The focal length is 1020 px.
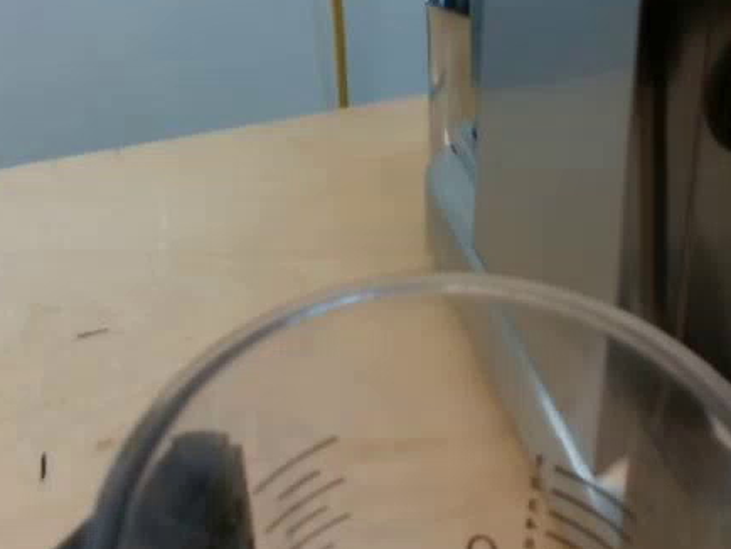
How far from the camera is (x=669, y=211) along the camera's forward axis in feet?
0.799

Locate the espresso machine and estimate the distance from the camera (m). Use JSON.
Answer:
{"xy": [563, 98], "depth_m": 0.272}

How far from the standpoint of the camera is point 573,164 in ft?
0.895

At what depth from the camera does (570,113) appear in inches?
10.58

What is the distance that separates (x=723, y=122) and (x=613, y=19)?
0.040m

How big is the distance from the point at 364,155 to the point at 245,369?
17.45 inches

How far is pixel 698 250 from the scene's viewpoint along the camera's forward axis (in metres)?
0.248

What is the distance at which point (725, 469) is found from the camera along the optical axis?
0.316 feet

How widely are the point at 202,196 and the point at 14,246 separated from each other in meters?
0.090

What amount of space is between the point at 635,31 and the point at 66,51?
838 mm

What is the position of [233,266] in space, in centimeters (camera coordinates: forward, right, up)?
(46.5, -6.0, 0.3)

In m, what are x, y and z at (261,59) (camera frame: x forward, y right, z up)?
(1.029, -0.103, 0.215)

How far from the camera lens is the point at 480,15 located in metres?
0.343

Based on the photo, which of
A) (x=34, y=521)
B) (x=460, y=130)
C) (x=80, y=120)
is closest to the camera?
(x=34, y=521)

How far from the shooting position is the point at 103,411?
0.398 m

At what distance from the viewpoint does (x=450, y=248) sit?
0.405 m

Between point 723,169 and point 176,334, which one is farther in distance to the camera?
point 176,334

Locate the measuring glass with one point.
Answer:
(479, 519)

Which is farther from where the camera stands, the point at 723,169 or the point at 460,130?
the point at 460,130
